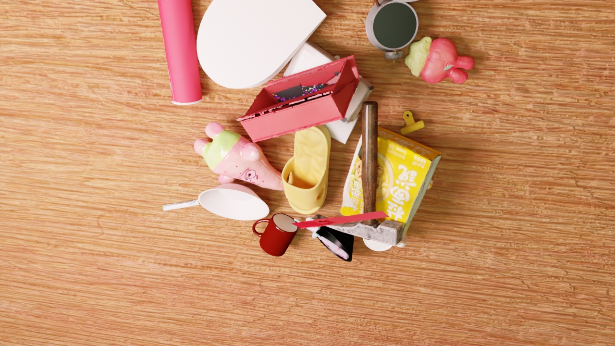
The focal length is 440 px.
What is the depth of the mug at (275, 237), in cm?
111.6
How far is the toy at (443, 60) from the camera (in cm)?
89.2
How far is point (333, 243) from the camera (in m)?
1.06
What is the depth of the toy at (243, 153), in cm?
103.6
